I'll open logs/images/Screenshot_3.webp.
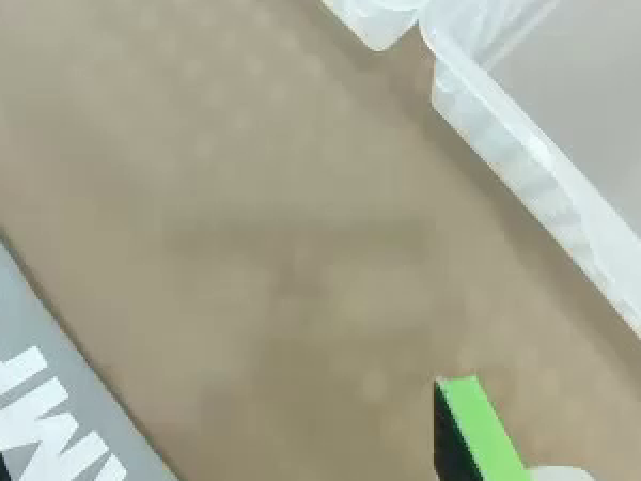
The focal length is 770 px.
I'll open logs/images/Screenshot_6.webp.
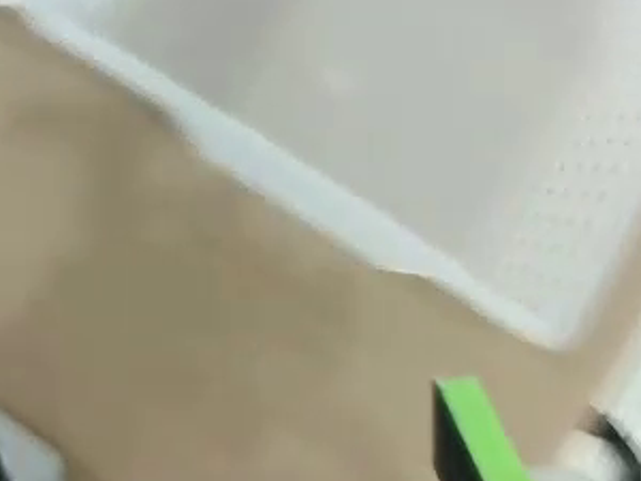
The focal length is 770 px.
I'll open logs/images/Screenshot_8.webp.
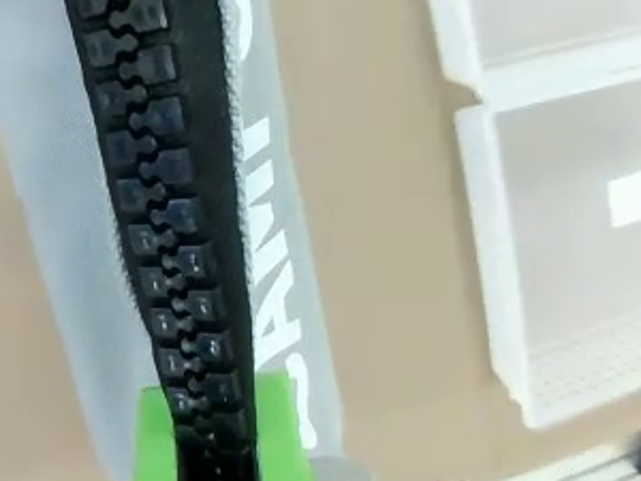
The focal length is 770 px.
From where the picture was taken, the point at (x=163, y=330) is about 13.7 centimeters away.
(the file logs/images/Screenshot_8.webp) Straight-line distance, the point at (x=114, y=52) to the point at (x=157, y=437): 7.1 centimeters.
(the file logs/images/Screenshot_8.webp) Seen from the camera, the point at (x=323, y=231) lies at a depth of 51.5 centimeters.
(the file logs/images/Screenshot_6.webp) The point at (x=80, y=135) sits 29.1 centimeters from the camera.
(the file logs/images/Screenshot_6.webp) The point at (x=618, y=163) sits 29.3 centimeters from the camera.
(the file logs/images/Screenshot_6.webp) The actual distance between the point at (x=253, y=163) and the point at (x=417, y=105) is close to 11.5 centimeters.
